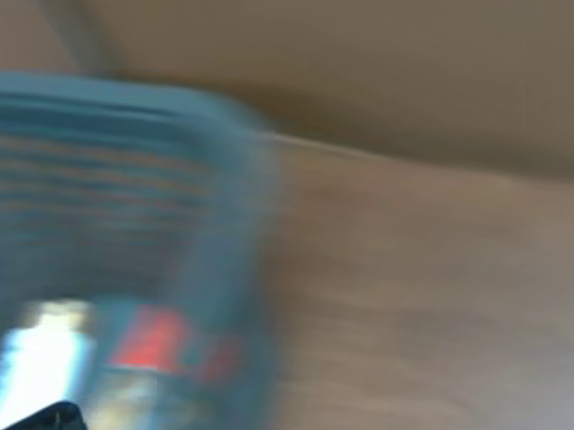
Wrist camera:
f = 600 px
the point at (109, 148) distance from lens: 0.41 meters.
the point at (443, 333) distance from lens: 0.53 meters.
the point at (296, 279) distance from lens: 0.60 meters.
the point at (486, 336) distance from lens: 0.52 meters.
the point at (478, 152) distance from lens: 0.63 meters.
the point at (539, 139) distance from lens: 0.58 meters.
